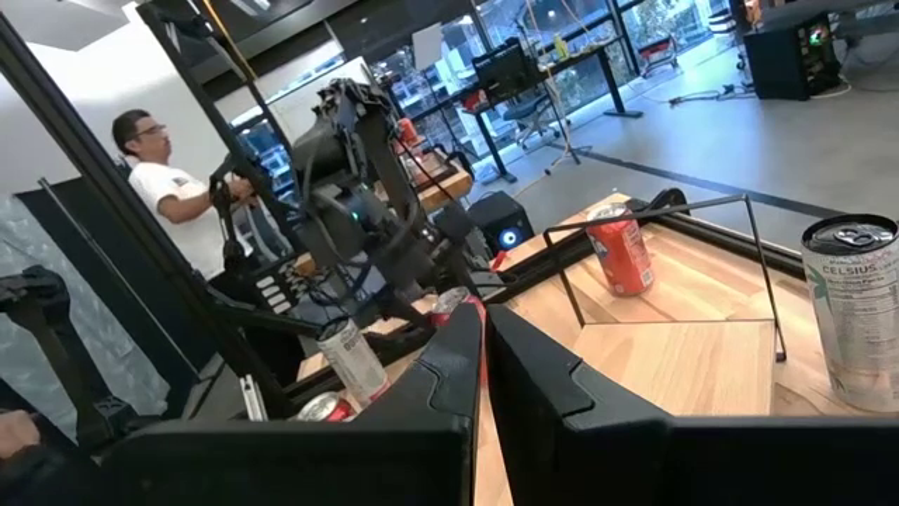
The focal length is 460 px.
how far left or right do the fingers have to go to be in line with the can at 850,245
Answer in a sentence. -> Measured left/right from the fingertips, the can at 850,245 sits 10.2 inches right.
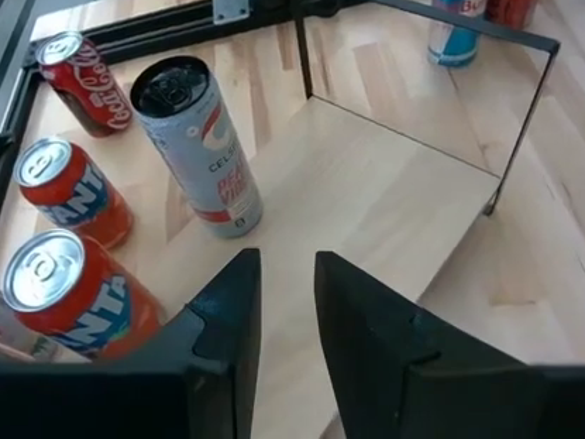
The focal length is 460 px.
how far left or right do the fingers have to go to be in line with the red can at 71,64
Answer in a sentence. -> Measured left/right from the fingertips, the red can at 71,64 sits 7.8 inches left.
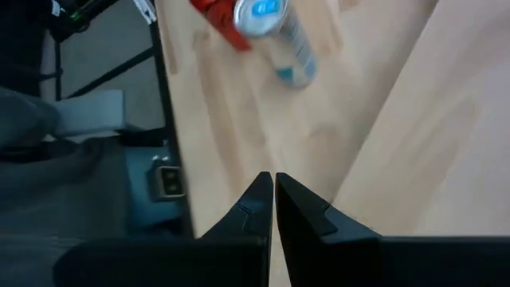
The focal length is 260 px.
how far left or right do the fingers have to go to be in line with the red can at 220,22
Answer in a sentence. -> Measured left/right from the fingertips, the red can at 220,22 sits 2.0 inches left.
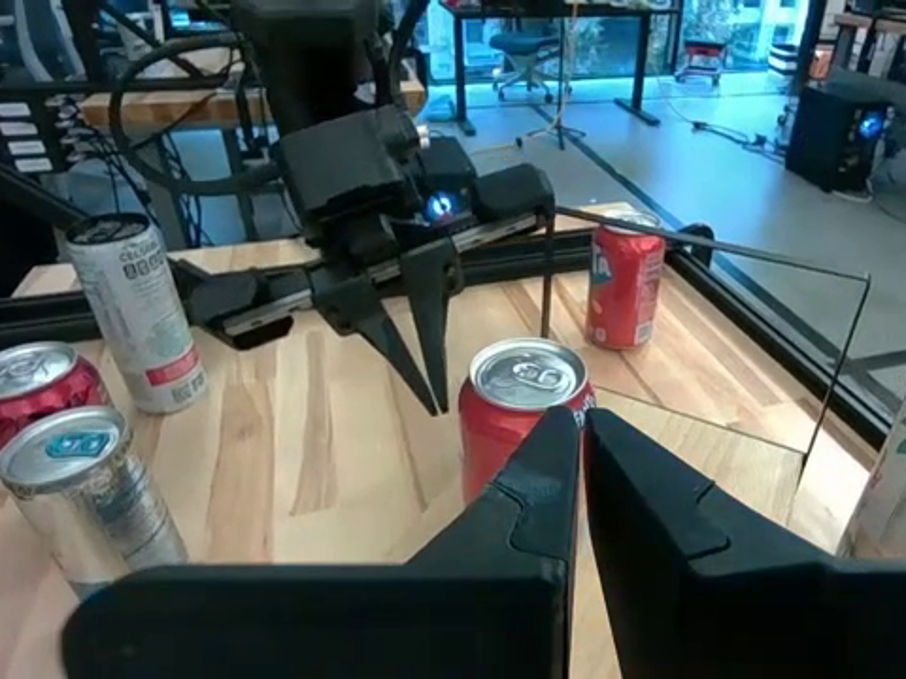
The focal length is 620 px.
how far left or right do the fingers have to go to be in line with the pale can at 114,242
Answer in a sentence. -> Measured left/right from the fingertips, the pale can at 114,242 sits 11.7 inches left.
